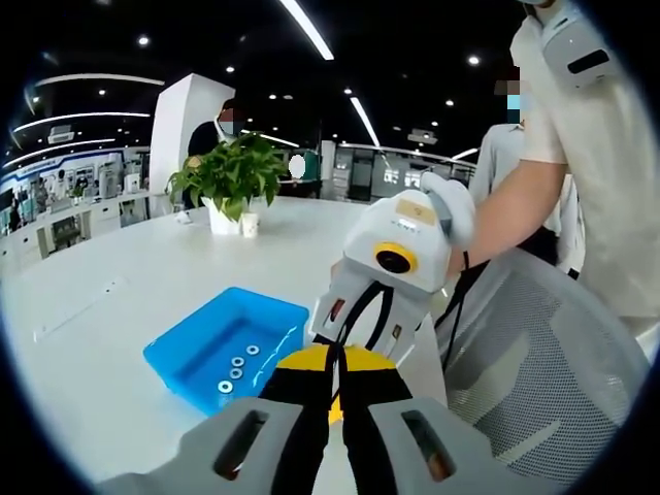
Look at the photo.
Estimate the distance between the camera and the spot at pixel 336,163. Somewhere near 490.1 centimeters.
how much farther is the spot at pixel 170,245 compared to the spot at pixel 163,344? Just about 35.7 centimeters.
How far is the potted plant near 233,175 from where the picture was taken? Estimated at 49.7 centimeters.
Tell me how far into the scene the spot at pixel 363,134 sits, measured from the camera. Roughly 459.8 centimeters.
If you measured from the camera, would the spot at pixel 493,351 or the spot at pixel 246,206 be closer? The spot at pixel 493,351 sits closer.
